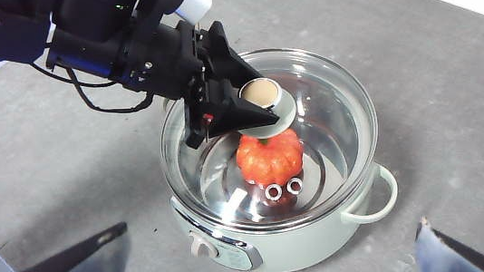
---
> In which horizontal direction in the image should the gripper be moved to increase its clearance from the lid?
left
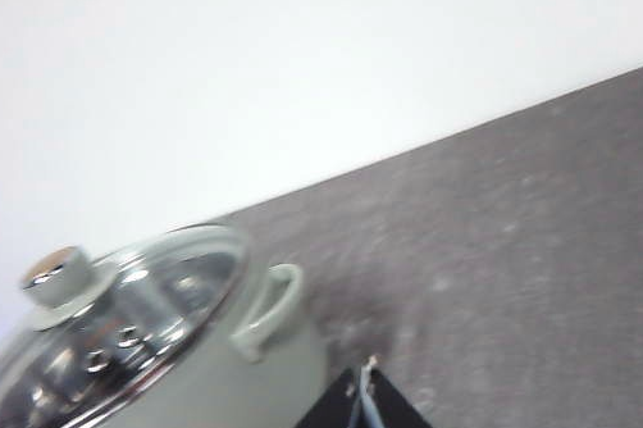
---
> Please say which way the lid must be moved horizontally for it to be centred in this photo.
right
